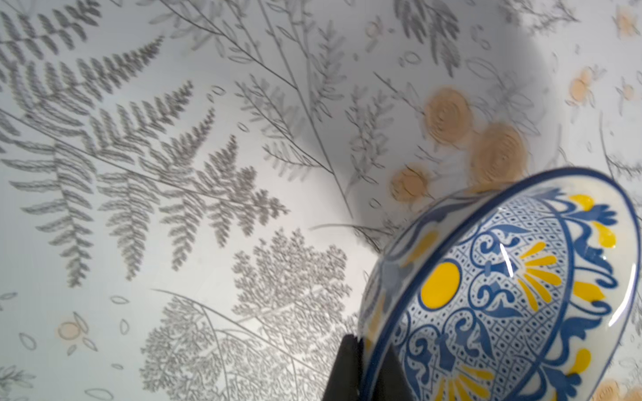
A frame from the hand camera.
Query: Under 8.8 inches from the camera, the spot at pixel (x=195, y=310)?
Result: yes
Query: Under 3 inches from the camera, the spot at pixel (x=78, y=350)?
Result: no
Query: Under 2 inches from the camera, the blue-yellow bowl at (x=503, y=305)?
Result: no
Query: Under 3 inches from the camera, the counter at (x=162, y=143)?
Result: no
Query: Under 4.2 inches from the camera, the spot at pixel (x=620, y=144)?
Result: no
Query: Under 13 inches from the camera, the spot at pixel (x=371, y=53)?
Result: yes
